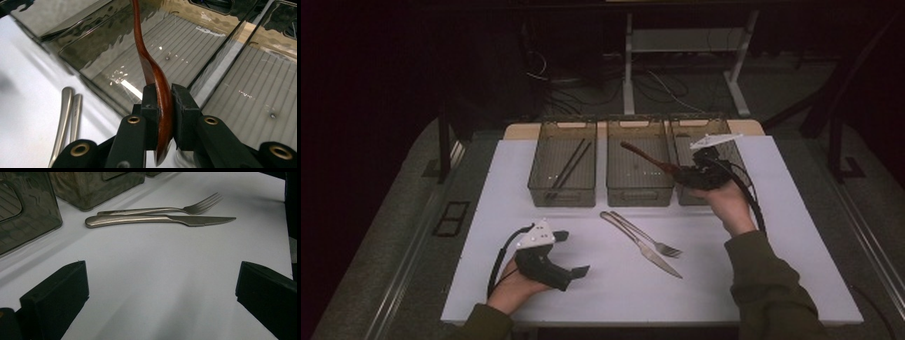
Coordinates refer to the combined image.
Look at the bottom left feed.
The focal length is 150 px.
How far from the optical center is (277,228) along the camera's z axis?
25.3cm

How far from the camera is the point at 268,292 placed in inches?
2.62

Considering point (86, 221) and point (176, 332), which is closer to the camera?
point (176, 332)

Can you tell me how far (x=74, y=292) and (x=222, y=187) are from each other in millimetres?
374

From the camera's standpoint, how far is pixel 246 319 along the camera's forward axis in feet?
0.453

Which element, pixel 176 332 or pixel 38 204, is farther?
pixel 38 204

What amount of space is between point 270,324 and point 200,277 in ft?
0.314

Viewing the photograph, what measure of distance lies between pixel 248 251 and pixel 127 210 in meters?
0.175

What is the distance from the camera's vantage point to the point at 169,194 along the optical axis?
10.92 inches

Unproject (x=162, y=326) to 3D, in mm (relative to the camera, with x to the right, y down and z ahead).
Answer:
(11, 57, 124)

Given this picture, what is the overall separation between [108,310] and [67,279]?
2.80 inches

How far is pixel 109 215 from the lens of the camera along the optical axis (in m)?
0.202

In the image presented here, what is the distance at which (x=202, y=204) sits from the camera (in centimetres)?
26.7

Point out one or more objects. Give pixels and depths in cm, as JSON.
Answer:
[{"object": "knife", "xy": [157, 220], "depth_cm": 21.2}]

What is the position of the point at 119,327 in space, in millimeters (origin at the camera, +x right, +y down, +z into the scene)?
(-23, 56, 119)

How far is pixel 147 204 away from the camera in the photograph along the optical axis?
242 mm

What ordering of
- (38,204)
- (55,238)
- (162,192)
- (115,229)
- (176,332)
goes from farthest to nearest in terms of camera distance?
(162,192)
(115,229)
(55,238)
(38,204)
(176,332)

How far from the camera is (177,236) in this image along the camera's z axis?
20.2 cm
